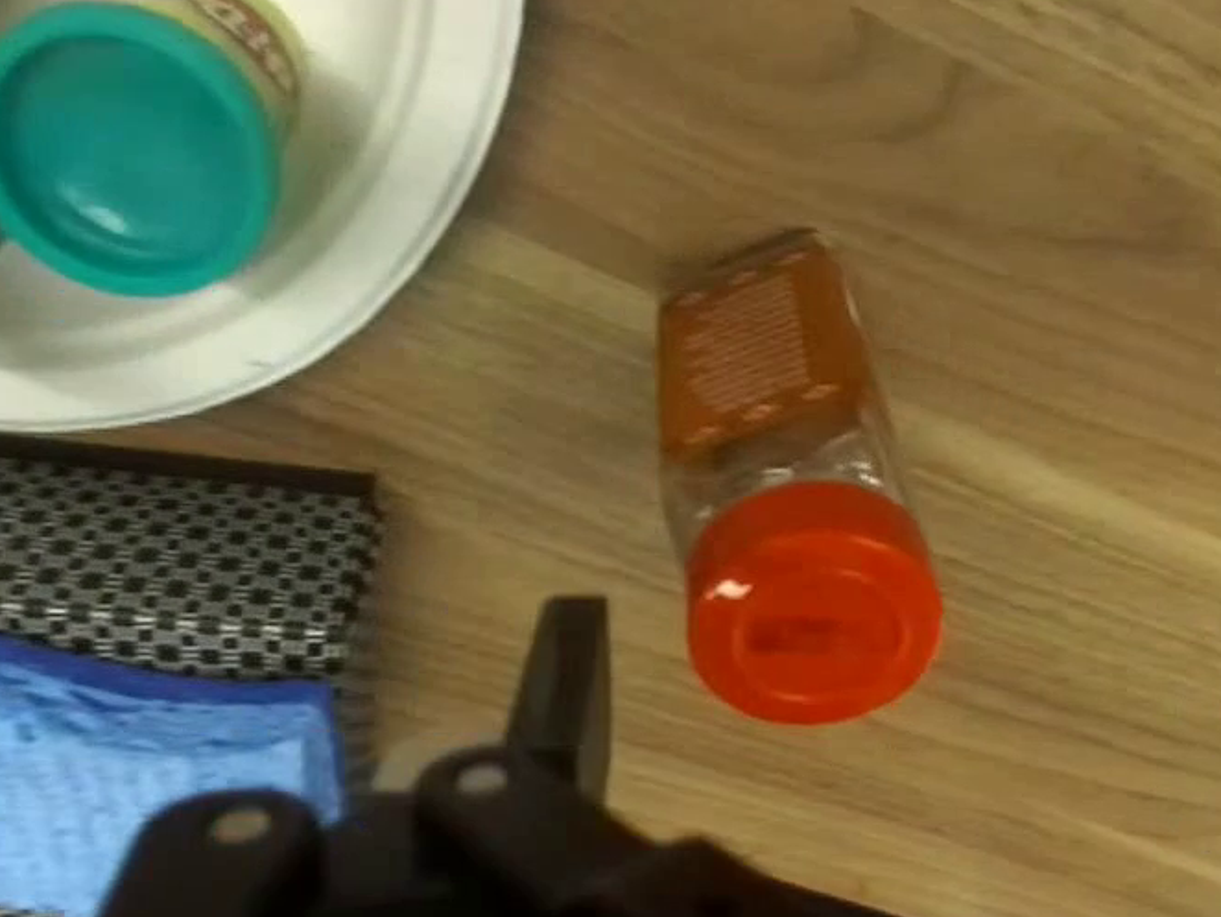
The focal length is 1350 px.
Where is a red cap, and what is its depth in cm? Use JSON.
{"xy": [814, 602], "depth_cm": 22.3}
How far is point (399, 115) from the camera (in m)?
0.27
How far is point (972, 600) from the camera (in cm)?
36.7
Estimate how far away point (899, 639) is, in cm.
22.8
